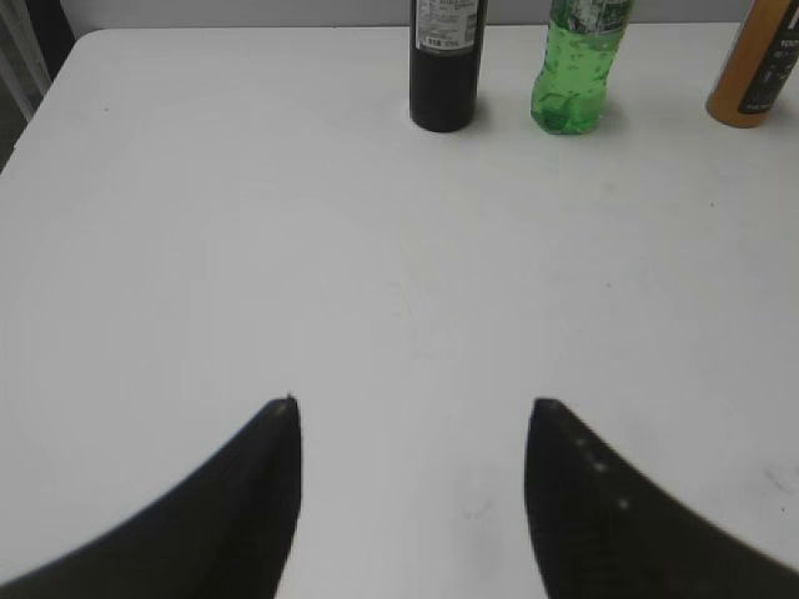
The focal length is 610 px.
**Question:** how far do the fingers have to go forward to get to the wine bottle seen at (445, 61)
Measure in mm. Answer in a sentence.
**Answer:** Looking down the gripper's axis, the fingertips are behind the wine bottle seen at (445, 61) by 414 millimetres.

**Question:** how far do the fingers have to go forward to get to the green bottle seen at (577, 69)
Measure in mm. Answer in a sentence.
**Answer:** Looking down the gripper's axis, the fingertips are behind the green bottle seen at (577, 69) by 418 millimetres.

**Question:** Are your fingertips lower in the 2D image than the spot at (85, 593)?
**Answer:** No.

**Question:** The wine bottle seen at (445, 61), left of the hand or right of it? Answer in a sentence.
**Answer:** The wine bottle seen at (445, 61) is positioned to the gripper's right.

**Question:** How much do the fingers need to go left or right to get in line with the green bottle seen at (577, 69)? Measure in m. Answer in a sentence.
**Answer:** Relative to the jaws, the side-to-side position of the green bottle seen at (577, 69) is 0.136 metres to the right.

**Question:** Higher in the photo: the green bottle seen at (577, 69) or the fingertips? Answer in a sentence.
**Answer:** The green bottle seen at (577, 69) is higher in the photo.

